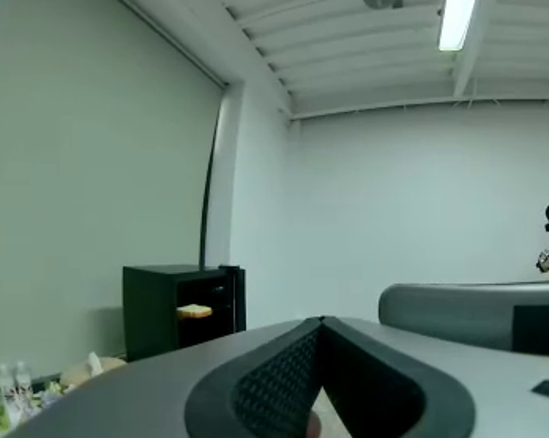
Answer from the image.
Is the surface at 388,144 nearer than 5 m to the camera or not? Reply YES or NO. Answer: YES
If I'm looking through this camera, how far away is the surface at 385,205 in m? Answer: Approx. 2.28 m
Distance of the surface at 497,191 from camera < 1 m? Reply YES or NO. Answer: NO
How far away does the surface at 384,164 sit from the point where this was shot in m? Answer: Approx. 2.33 m
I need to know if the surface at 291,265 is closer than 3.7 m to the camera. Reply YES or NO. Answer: YES
